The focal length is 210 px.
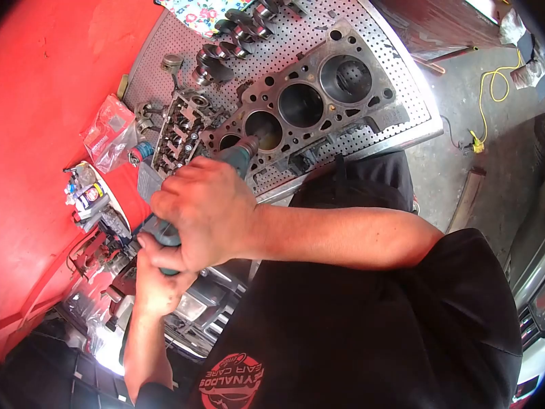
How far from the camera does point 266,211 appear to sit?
21.2 cm

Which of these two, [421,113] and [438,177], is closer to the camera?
[421,113]

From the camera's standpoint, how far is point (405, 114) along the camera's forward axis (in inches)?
8.86

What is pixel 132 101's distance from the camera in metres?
0.706

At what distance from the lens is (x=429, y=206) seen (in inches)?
43.58

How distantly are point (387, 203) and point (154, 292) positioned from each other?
39.4 centimetres

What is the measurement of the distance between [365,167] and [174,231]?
444 millimetres

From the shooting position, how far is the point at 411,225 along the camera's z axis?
0.646 ft

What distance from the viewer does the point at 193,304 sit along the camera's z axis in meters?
1.501

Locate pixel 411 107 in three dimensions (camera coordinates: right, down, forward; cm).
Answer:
(34.6, -24.3, 39.7)

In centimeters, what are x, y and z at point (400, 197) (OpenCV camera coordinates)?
(27.5, -1.6, 39.0)

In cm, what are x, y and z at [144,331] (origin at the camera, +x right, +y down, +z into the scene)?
(-16.6, 16.3, 19.8)

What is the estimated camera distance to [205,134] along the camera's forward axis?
395mm

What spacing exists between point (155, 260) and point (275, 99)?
275 millimetres

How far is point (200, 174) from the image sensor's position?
182mm

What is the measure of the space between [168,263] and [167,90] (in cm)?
73.8

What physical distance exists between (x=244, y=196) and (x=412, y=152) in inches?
46.30

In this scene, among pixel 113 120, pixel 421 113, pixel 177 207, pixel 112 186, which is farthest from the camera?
pixel 112 186

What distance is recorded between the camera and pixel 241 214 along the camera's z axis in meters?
0.195

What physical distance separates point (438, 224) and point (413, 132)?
1.079 metres

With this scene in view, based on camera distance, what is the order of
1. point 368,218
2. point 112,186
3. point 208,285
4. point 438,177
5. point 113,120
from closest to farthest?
point 368,218 < point 113,120 < point 112,186 < point 438,177 < point 208,285

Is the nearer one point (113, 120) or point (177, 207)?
point (177, 207)
